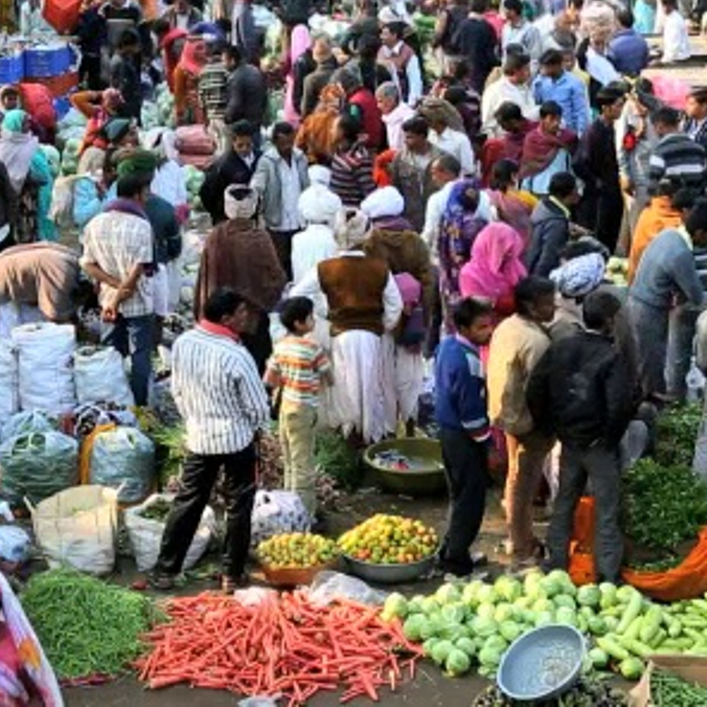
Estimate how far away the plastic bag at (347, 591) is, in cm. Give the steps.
Edge pixels: (306, 590), (388, 594)
Actual span ≈ 38.5 cm
Span in the image = √((388 − 306)² + (594 − 590)²) = 82 px
Focal length ≈ 1990 px
Distance = focal length × actual span / span in the image = 1990 × 38.5 / 82 = 934.3 cm
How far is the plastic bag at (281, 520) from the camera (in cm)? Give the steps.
Edge pixels: (251, 520), (313, 520)
Actual span ≈ 31.3 cm
Span in the image = 313 − 251 = 62 px
Distance = focal length × actual span / span in the image = 1990 × 31.3 / 62 = 1004.6 cm
